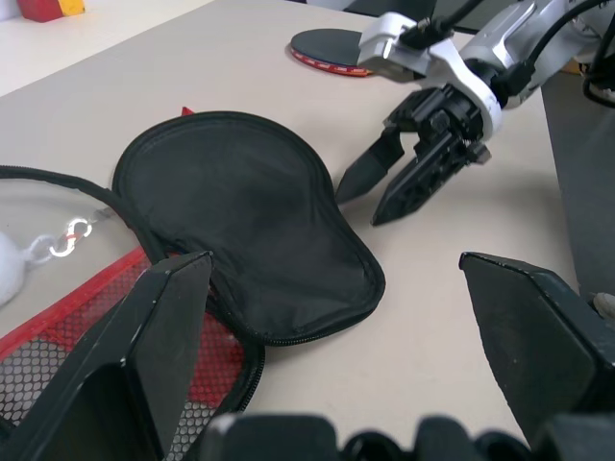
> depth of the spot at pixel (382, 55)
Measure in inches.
9.6 in
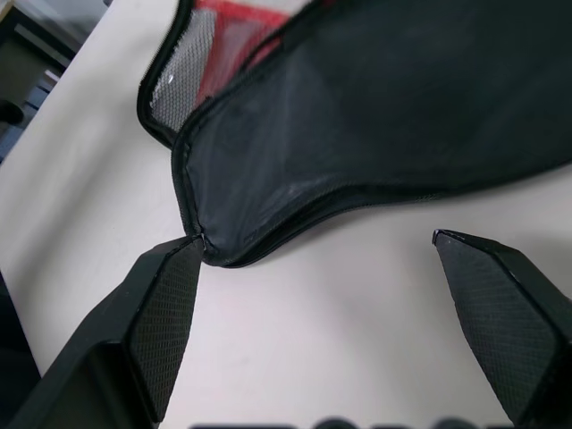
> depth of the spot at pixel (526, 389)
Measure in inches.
2.5 in
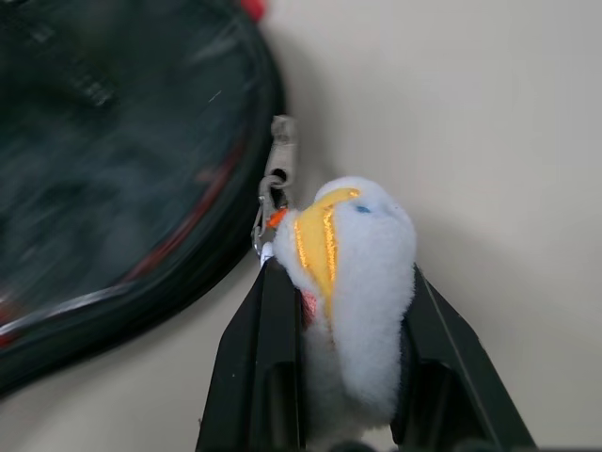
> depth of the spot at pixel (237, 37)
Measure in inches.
7.0 in
